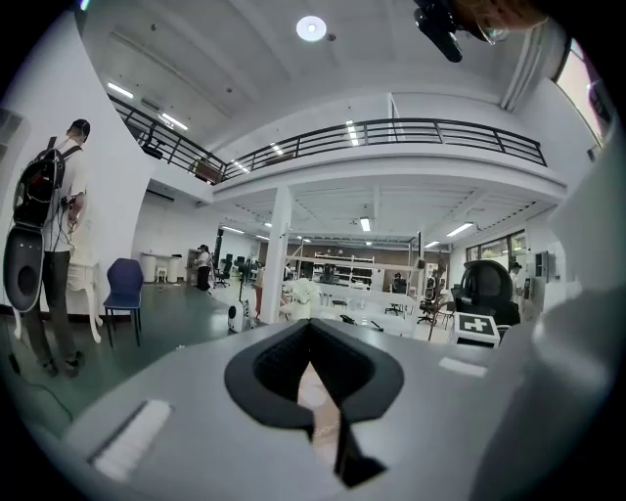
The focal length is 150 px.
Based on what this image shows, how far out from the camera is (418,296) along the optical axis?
59.18 inches

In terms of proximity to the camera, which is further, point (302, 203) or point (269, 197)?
point (302, 203)

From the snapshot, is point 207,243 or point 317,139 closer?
point 317,139

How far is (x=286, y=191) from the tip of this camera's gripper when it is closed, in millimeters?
2544

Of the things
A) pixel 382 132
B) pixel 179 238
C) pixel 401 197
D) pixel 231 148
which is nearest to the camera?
pixel 382 132

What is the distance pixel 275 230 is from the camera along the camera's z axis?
7.708 ft

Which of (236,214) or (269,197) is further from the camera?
(236,214)

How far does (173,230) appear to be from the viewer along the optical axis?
11.664 feet

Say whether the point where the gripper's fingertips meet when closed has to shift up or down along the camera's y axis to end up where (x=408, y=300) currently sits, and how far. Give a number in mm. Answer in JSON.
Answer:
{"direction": "down", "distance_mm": 678}

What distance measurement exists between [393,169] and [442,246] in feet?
22.984

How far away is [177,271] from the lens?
3.520m

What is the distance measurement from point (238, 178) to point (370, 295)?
11.529ft

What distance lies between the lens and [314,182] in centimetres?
222.9

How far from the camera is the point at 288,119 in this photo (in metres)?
4.594

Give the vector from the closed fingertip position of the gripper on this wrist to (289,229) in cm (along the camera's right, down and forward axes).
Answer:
(-37.8, -37.6, 236.5)

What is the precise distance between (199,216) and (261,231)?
296.8 cm

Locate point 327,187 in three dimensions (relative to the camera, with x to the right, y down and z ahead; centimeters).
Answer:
(27.0, -101.2, 233.7)

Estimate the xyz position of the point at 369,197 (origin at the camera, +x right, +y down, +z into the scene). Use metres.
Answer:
(1.283, -1.130, 3.034)

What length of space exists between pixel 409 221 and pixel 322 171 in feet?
10.828

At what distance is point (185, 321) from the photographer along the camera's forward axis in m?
1.696

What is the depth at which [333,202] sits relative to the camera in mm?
3536

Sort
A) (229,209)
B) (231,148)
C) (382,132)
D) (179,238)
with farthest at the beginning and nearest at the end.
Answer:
(231,148) → (229,209) → (179,238) → (382,132)

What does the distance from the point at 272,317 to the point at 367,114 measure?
262.00 inches

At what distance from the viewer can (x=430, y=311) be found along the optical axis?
11.352 feet

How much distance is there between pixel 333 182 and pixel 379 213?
80.44 inches

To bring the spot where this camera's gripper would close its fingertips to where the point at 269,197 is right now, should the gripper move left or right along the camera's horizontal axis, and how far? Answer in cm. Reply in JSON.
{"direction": "left", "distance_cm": 88.5}

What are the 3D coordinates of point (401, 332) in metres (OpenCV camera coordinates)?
(1.194, 1.106, 1.619)
